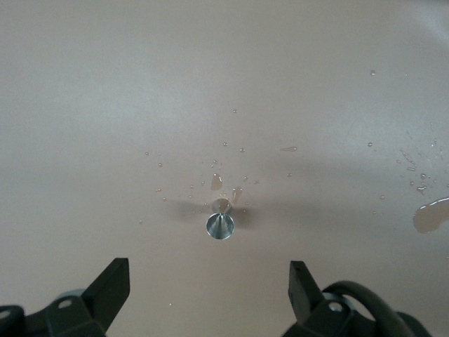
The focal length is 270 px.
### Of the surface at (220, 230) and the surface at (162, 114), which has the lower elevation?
the surface at (162, 114)

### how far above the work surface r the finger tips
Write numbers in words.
forty-one centimetres

